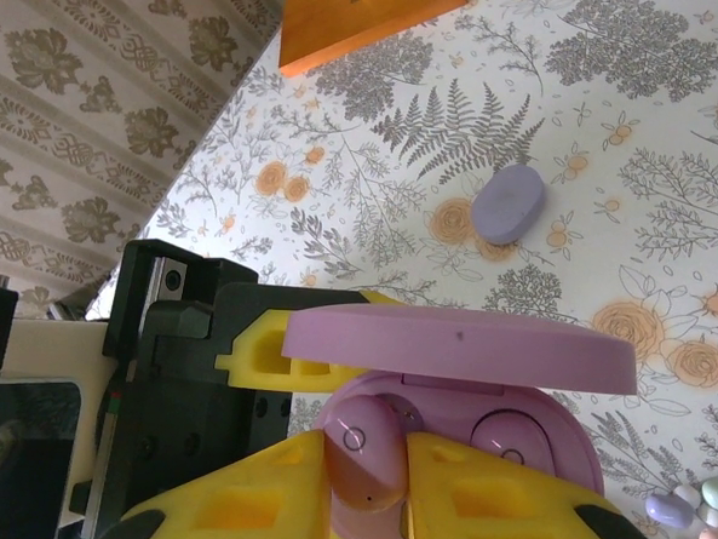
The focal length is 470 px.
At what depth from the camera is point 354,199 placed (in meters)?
0.439

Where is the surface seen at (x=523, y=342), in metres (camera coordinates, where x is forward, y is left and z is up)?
(0.063, -0.022, -0.010)

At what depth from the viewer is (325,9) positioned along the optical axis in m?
0.526

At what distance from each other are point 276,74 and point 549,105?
325mm

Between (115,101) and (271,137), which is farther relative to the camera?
(115,101)

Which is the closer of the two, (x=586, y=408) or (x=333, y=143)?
(x=586, y=408)

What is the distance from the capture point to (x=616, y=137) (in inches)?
13.34

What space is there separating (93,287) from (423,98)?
52.4 centimetres

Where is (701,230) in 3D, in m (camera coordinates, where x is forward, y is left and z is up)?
(0.294, -0.216, 0.024)

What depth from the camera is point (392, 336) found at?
0.067 meters

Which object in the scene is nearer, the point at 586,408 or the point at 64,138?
the point at 586,408

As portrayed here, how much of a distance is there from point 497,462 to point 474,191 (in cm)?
32.7

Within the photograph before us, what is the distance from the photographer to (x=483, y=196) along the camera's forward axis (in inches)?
13.64

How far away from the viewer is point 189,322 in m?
0.118

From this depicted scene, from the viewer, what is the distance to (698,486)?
0.837 feet

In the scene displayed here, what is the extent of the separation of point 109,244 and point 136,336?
597mm

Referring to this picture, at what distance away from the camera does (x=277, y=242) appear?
0.469 meters

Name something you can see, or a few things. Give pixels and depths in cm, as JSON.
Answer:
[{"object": "lilac earbud", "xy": [361, 446], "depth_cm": 8.5}, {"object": "open case", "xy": [516, 440], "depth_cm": 8.7}]
